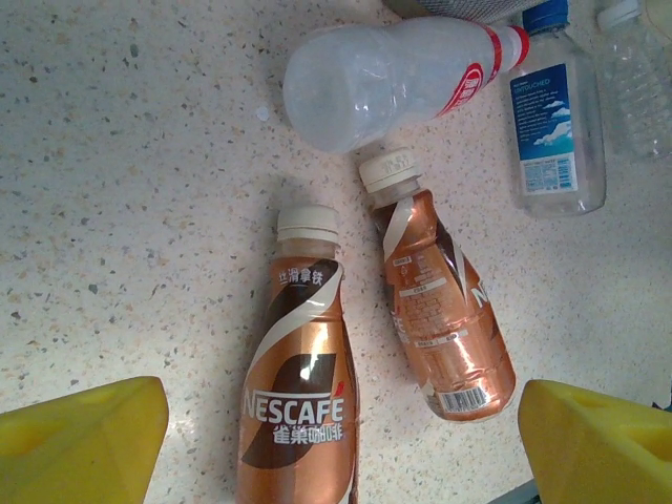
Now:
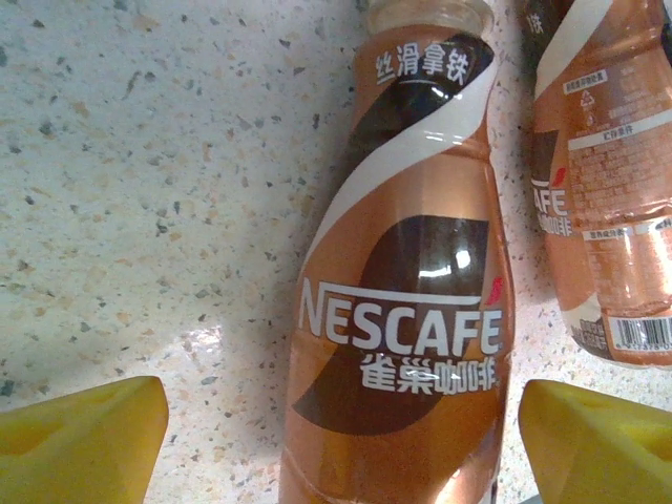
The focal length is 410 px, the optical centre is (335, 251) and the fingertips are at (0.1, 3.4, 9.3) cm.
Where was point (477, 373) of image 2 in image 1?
[331, 431]
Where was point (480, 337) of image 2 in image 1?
[331, 413]
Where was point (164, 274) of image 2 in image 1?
[167, 388]
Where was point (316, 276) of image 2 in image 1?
[251, 386]
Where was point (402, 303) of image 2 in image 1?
[291, 399]
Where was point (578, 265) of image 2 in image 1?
[418, 360]
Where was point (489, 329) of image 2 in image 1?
[336, 408]
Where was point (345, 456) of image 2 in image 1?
[267, 481]
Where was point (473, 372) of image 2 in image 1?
[329, 431]
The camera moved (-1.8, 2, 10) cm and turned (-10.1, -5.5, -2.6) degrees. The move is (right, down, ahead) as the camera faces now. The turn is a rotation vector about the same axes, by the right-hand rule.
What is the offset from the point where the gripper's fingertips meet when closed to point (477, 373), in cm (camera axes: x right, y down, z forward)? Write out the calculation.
Same point in image 1: (331, 431)
Lens distortion: small
With the camera's turn undone = (331, 431) rotated by (10.1, 5.5, 2.6) degrees = (363, 351)
Disparity in x = 363 - 477 = -114 px
Pixels from centre = 363 - 335 = 28 px
Depth = (focal length * move right - pixels from centre * move ahead) / disparity = (410 * (-1.8) - 28 * 10) / (-114) = (-738 - 280) / (-114) = -1018 / (-114) = 8.9 cm
Right of the camera = (x - centre x) * depth / focal length = (477 - 335) * 8.9 / 410 = 3.1 cm
Down from the camera = (y - centre y) * depth / focal length = (373 - 251) * 8.9 / 410 = 2.6 cm
Offset = (right, down, depth) - fingertips = (3.1, 2.6, 8.9) - (0.1, 3.4, 9.3) = (3.0, -0.8, -0.4) cm
Would the fingertips close on that exact spot? maybe
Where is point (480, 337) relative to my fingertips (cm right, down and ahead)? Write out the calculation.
Same point in image 1: (331, 413)
Lens distortion: small
With the camera's turn undone = (331, 413) rotated by (10.1, 5.5, 2.6) degrees = (364, 335)
Disparity in x = 364 - 480 = -116 px
Pixels from centre = 364 - 335 = 29 px
Depth = (focal length * move right - pixels from centre * move ahead) / disparity = (410 * (-1.8) - 29 * 10) / (-116) = (-738 - 290) / (-116) = -1028 / (-116) = 8.9 cm
Right of the camera = (x - centre x) * depth / focal length = (480 - 335) * 8.9 / 410 = 3.1 cm
Down from the camera = (y - centre y) * depth / focal length = (337 - 251) * 8.9 / 410 = 1.9 cm
Offset = (right, down, depth) - fingertips = (3.1, 1.9, 8.9) - (0.1, 3.4, 9.3) = (3.0, -1.5, -0.4) cm
Would the fingertips close on that exact spot? maybe
